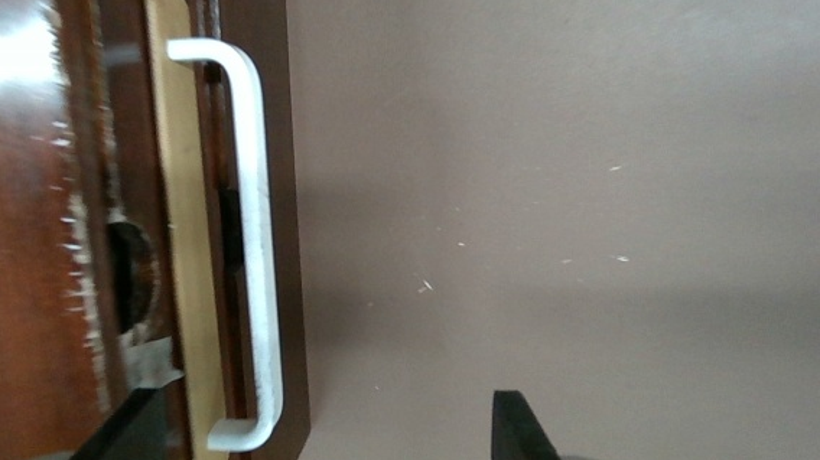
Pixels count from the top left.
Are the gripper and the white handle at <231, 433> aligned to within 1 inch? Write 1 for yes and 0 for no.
0

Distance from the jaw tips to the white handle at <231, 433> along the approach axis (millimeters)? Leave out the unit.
58

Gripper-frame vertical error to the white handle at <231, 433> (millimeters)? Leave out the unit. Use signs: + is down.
34

